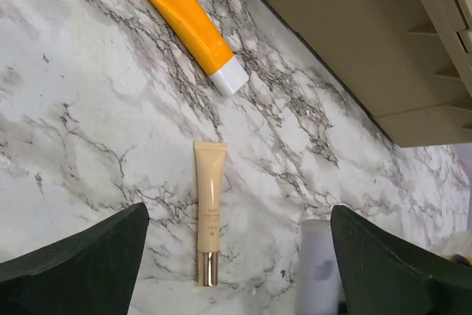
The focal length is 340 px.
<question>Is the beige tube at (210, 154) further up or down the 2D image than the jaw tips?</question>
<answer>Up.</answer>
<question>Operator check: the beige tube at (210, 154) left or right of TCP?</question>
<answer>Left.</answer>
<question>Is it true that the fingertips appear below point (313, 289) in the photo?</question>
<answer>No.</answer>
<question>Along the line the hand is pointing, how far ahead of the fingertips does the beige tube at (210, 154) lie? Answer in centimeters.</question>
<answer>Approximately 12.5 centimeters.</answer>
